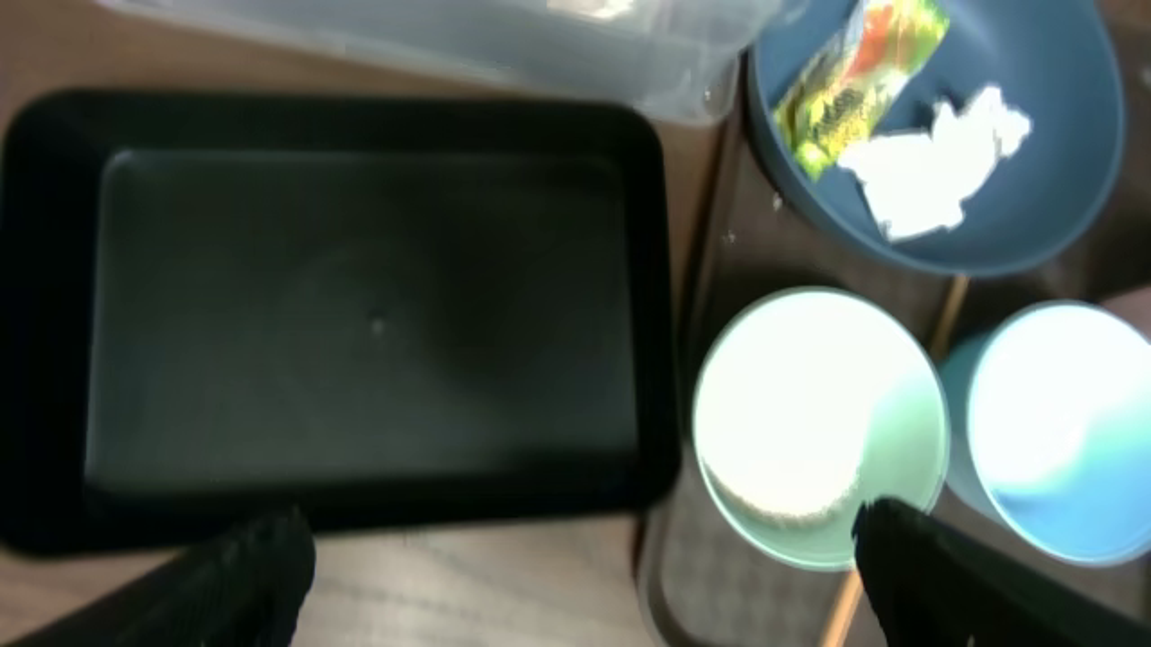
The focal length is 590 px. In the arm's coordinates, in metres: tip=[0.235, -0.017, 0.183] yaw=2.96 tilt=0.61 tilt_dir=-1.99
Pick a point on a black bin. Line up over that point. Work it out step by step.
Black bin: pixel (360, 286)
Going straight down, the gripper lands at: (510, 447)
Error right in the image ≈ -0.074 m
Error up in the image ≈ 0.077 m
Image right, in the arm's axes = (cos(yaw), sin(yaw)) = (cos(2.96), sin(2.96)) = (-0.984, 0.181)
Image up, in the arm's axes = (-sin(yaw), cos(yaw)) = (-0.181, -0.984)
Move = error right · image right + error up · image up = -0.074 · (-0.984, 0.181) + 0.077 · (-0.181, -0.984) = (0.059, -0.089) m
Goal = tip + move = (0.235, -0.017) + (0.059, -0.089) = (0.294, -0.106) m
Length of the move = √(0.059² + (-0.089)²) = 0.107 m
Already lined up (within 0.02 m)? 0.107 ≥ 0.02, so no
